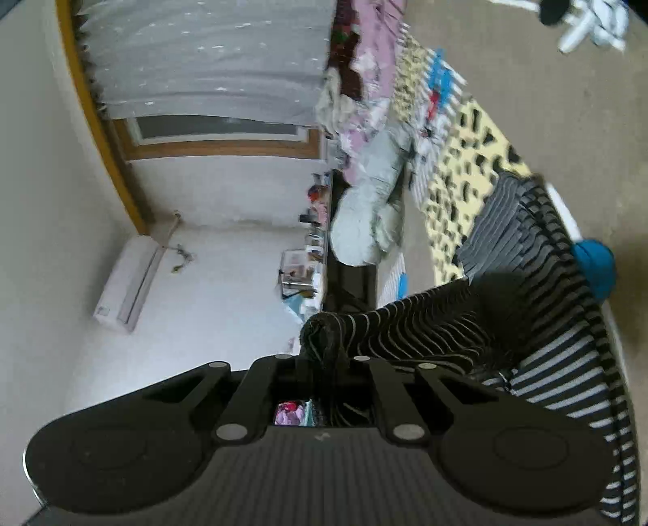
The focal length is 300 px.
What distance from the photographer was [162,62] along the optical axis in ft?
4.117

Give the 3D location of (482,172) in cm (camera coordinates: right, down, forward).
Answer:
(22.9, -14.4, 36.6)

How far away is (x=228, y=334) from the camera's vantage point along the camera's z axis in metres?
1.988

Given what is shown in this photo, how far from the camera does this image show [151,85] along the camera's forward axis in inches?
54.13

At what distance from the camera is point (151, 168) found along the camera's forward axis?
2.001 meters

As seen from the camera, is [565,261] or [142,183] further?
[142,183]

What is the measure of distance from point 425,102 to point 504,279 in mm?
548

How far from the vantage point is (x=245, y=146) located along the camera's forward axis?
6.206ft

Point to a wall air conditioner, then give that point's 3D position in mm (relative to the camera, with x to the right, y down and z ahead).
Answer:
[130,279], at (-1461, 44, 1997)

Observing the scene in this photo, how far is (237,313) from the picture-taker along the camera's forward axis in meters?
2.079

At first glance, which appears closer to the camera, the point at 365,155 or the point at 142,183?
the point at 365,155

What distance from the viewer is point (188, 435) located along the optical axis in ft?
0.170

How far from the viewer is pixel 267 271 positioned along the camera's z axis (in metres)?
2.278

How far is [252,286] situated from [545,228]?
211.2 centimetres

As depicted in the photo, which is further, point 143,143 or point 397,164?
point 143,143

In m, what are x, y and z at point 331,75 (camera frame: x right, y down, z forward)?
(0.055, -0.999, 1.287)

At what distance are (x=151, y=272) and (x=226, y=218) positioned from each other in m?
0.787

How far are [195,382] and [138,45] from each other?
201.3 centimetres
